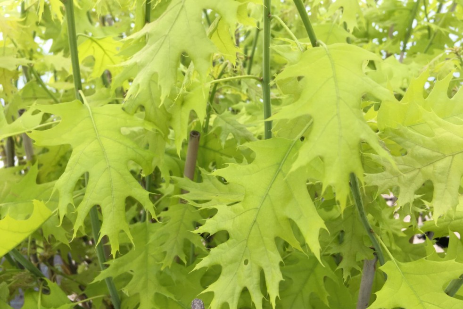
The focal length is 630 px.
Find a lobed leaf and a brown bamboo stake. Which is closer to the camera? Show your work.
Lobed leaf: at (334, 111), depth ≈ 56.0 cm
Brown bamboo stake: at (191, 156), depth ≈ 82.8 cm
Comparison: 56.0 < 82.8
Answer: lobed leaf
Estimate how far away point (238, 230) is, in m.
0.627
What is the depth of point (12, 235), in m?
0.743
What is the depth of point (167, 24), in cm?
62.1
